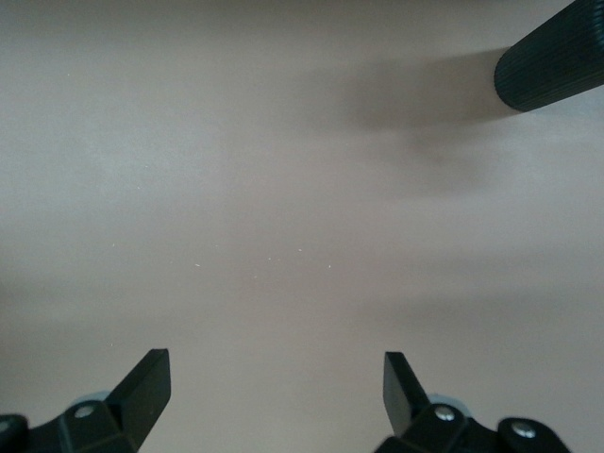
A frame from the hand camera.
Q1. Say the depth of the point at (306, 326). (in cm)
A1. around 56.1 centimetres

Q2. What's the range from the camera to the point at (499, 435)? (in cm)
A2. around 9.7 centimetres

Q3. Checking: how far is the point at (74, 418) from my camera right now? (in cm)
A3. around 10.4 centimetres

Q4. I want to know how far the point at (518, 330) is from the camera. (in cm)
A4. around 55.7 centimetres

